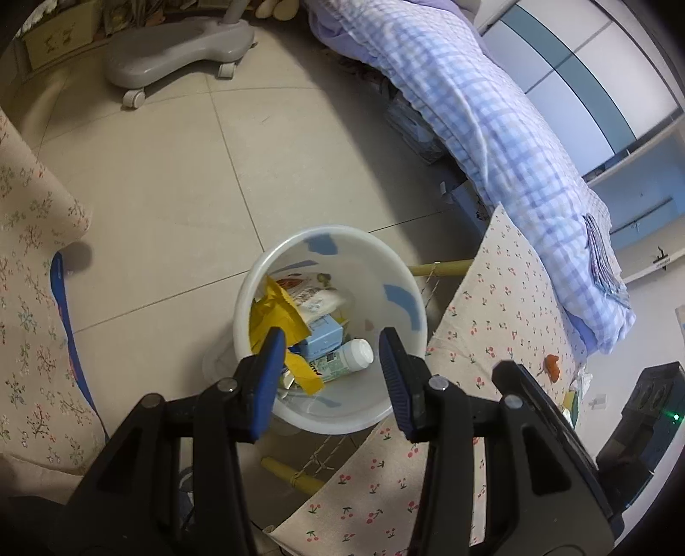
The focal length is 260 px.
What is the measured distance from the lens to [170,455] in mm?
51

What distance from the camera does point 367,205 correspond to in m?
0.693

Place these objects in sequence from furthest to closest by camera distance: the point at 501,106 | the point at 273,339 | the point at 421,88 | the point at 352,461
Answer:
the point at 421,88 > the point at 501,106 > the point at 352,461 > the point at 273,339

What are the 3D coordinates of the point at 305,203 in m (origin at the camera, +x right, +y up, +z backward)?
(-0.062, 0.155, -0.614)

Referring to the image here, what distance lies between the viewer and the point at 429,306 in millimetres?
670

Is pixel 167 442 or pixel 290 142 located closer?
pixel 167 442

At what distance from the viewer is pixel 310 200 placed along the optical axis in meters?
0.622

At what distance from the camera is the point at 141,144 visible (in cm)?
47.7

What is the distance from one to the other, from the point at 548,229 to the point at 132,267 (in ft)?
2.787

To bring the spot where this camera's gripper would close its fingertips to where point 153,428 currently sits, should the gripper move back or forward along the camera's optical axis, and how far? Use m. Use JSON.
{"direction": "back", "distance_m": 0.079}

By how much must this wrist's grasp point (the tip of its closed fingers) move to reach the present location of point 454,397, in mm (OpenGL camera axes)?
(38, -5, 62)

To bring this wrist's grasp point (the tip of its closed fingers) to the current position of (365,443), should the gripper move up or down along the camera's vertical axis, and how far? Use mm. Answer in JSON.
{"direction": "down", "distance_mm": 128}

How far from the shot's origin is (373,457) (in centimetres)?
18.9

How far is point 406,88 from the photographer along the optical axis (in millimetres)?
581

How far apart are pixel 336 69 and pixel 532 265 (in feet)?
3.496

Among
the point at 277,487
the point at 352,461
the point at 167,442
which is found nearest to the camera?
the point at 167,442

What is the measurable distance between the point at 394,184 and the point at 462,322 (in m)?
0.592

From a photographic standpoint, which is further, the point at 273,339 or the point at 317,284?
the point at 317,284

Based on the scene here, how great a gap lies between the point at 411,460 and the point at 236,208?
0.545 meters

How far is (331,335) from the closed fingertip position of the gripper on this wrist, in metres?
0.162

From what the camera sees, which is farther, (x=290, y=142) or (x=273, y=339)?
(x=290, y=142)

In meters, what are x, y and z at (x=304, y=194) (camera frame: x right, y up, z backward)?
(-0.066, 0.180, -0.621)

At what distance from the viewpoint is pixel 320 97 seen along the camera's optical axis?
782 mm

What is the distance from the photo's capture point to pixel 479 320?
0.283 metres

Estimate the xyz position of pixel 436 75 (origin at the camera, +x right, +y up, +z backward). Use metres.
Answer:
(0.265, 0.492, -0.497)

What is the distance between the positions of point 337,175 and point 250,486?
76.8cm

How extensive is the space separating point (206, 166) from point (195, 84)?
1.222ft
